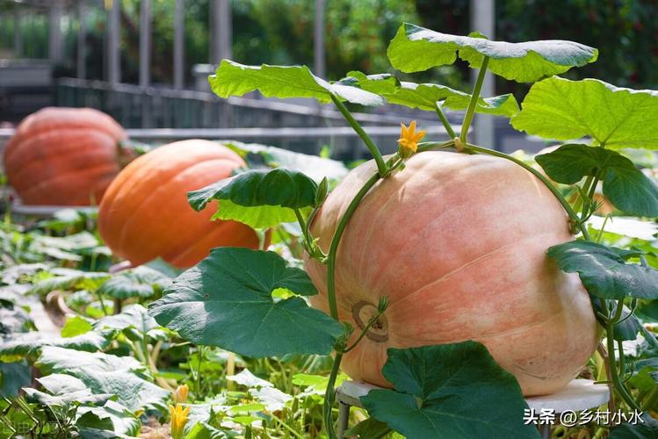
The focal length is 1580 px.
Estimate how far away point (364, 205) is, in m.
2.967
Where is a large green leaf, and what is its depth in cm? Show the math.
Location: (477, 47)
Opposite edges: (389, 47), (595, 60)
Size in pixels = √((595 − 389)² + (60 − 47)²) = 206 px
True size ≈ 39.2 cm
Distance from the camera = focal length × true size / size in pixels = 1580 × 39.2 / 206 = 300.7 cm
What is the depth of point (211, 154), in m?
4.960
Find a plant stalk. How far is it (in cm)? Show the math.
Location: (473, 100)
Opposite edges: (461, 142), (487, 56)
Size in pixels = √((487 − 461)² + (142 − 56)²) = 90 px
True size ≈ 17.2 cm
Distance from the camera = focal length × true size / size in pixels = 1580 × 17.2 / 90 = 302.0 cm
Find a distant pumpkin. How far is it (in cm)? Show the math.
Location: (165, 206)
Opposite edges: (102, 236), (244, 164)
Size in pixels = √((244 − 102)² + (236 − 164)²) = 159 px
True size ≈ 49.4 cm
Distance from the camera = focal length × true size / size in pixels = 1580 × 49.4 / 159 = 490.9 cm
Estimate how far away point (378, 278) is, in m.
2.897
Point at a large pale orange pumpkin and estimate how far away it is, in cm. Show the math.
Location: (459, 268)
Opposite edges: (319, 212), (598, 331)
Size in pixels = √((598 − 319)² + (331 − 212)²) = 303 px
True size ≈ 55.7 cm
Distance from the camera = focal length × true size / size in pixels = 1580 × 55.7 / 303 = 290.4 cm
